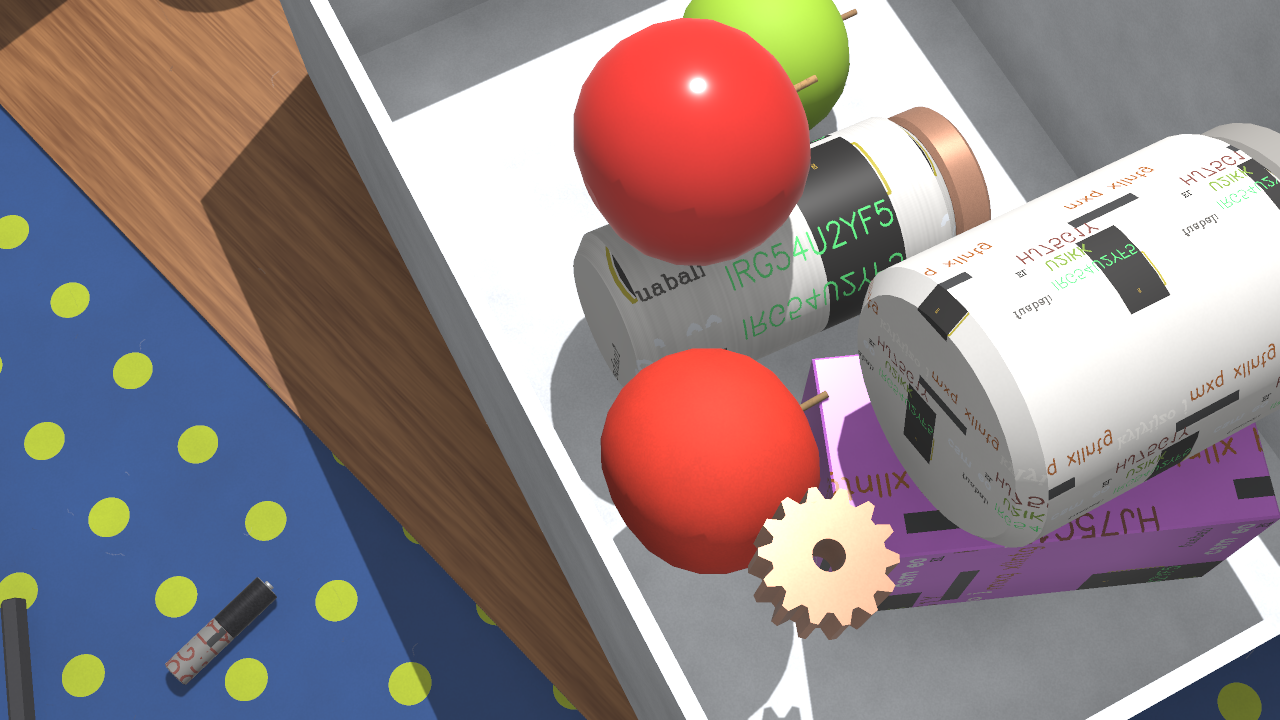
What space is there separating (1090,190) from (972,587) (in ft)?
0.518

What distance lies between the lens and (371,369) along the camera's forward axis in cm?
59.1

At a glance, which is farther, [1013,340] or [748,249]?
[748,249]

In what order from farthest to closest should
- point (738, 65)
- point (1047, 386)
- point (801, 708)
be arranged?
point (801, 708)
point (738, 65)
point (1047, 386)

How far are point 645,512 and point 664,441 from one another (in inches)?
0.94

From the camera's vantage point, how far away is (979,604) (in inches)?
21.69

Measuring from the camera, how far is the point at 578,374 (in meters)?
0.586

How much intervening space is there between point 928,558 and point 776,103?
150 mm

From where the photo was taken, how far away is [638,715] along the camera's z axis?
52.9cm

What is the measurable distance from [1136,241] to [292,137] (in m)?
0.355

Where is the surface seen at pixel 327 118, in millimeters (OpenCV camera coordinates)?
(-129, -100, 633)

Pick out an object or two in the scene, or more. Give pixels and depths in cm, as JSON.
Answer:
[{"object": "gear", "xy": [830, 541], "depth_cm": 44.9}]

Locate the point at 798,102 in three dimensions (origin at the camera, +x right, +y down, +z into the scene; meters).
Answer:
(0.050, -0.081, 0.482)

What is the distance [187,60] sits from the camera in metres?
0.645

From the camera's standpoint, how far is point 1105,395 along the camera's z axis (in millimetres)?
404

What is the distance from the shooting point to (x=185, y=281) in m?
0.606

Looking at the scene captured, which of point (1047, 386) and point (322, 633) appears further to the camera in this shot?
point (322, 633)

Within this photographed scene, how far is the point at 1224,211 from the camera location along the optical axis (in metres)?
0.422
